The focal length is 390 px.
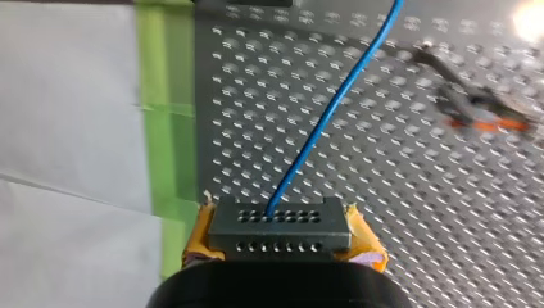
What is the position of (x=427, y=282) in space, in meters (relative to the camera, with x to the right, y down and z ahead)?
(0.154, 0.118, 0.388)

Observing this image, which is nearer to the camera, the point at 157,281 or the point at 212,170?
the point at 212,170

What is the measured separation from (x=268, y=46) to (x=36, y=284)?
1.481ft

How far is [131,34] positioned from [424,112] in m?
0.256

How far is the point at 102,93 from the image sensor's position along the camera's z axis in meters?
0.365

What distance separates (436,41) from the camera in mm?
294

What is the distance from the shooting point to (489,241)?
35.7cm

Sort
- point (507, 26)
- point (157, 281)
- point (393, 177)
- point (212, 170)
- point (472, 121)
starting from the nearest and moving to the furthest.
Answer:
point (507, 26) < point (472, 121) < point (393, 177) < point (212, 170) < point (157, 281)

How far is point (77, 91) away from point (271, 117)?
0.188 meters

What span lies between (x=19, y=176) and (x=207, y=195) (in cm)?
21.9

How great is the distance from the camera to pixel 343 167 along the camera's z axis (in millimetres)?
351

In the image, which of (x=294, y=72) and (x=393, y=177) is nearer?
(x=294, y=72)

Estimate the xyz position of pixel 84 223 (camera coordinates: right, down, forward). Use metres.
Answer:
(-0.216, 0.067, 0.442)

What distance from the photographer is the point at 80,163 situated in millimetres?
404

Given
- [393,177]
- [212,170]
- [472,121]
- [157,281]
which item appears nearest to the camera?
[472,121]

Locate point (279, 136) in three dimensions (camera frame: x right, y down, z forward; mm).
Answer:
(5, -26, 349)

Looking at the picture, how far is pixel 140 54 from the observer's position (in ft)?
1.118

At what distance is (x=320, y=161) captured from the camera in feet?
1.155

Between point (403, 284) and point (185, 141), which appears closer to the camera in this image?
point (185, 141)

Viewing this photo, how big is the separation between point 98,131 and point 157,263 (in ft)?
0.536

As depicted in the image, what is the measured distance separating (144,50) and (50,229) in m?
0.260

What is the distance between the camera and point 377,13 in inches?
11.54

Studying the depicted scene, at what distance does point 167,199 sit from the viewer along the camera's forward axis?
1.315ft
